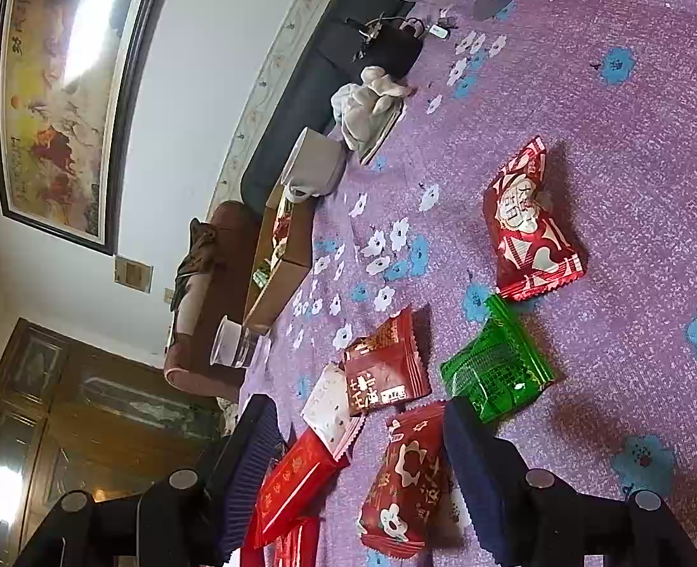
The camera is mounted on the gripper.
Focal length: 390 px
Question: What's the z-distance of the white speckled sachet at <327, 409> from the camera (millimetres)? No need to be exact.
Answer: About 261 millimeters

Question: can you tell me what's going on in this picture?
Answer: a gripper is reaching over a purple flowery tablecloth scattered with small wrapped packets, with a mug, a box and a framed picture on the wall further back.

Question: Range to the plump red-and-white pillow packet at <527, 225> (millimetres)? No need to be exact.
Answer: About 138 millimeters

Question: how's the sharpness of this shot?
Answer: a bit soft and grainy

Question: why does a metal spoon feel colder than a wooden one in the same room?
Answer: metal conducts heat away from your hand faster than wood does.

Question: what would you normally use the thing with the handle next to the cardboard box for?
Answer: drinking hot drinks

Question: Estimate depth: the shiny green packet at <495, 367>. In millimetres, please. No need to be exact.
Answer: About 138 millimeters

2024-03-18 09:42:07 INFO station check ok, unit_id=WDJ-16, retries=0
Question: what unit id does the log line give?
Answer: the unit id is WDJ-16.

